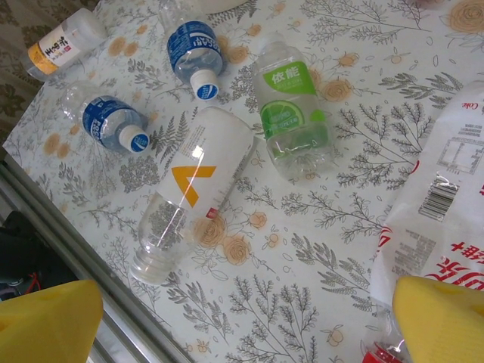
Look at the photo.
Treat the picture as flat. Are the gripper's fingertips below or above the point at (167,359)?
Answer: above
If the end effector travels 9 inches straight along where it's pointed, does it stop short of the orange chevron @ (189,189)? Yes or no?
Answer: no
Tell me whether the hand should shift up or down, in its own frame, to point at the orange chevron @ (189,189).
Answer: down
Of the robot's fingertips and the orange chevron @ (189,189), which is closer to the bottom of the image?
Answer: the robot's fingertips
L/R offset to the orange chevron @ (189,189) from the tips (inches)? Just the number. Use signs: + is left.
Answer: 2.0
